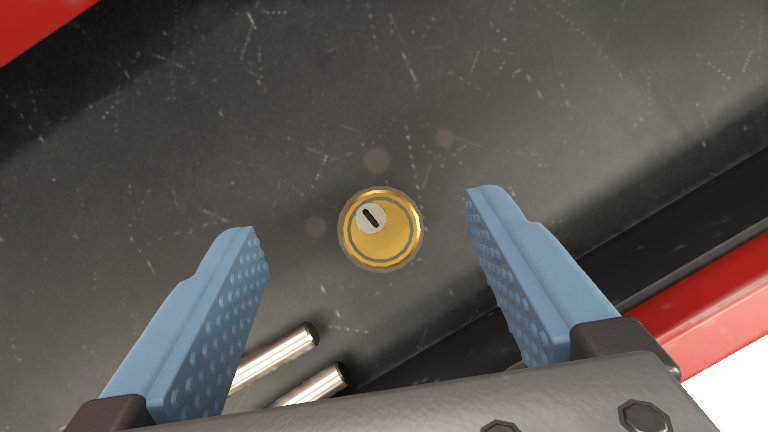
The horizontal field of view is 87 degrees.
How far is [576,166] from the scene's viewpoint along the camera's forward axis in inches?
7.57

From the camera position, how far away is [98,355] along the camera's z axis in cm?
20.5

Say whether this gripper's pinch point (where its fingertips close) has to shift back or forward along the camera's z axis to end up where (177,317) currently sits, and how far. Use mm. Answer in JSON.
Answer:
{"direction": "back", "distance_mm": 39}

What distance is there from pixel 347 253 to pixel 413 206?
0.033 m

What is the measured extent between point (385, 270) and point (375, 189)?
33mm

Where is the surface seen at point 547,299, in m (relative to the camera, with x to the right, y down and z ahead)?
(0.028, 0.014, 0.071)

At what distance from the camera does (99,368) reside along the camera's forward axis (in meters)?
0.205

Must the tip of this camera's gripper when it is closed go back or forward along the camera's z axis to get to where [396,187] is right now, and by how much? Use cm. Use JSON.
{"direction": "forward", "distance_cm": 7.5}

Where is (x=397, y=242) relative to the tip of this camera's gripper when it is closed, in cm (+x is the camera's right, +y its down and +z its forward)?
(1.1, 0.6, 4.3)

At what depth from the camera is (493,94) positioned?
193mm

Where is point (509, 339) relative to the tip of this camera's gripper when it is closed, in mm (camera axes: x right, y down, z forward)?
(55, 43, 37)

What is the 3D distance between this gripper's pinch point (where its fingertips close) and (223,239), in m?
0.039

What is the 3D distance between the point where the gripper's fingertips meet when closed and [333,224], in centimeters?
7.9

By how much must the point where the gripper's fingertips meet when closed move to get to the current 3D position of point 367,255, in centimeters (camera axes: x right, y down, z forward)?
(-0.1, 1.1, 4.4)

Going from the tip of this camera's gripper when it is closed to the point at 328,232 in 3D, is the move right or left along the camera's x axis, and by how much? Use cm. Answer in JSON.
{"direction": "left", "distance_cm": 2.1}

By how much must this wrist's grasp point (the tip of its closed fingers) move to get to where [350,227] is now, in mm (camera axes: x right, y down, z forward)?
(-8, 0, 43)

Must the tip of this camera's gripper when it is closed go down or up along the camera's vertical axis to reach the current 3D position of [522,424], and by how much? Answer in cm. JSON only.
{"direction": "down", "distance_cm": 1.7}

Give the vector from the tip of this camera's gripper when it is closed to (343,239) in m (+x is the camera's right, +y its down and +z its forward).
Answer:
(-0.010, 0.004, 0.044)

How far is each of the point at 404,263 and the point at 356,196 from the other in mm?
33

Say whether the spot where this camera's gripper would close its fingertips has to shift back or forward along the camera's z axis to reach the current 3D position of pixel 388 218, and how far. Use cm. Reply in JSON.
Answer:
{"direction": "forward", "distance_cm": 4.3}
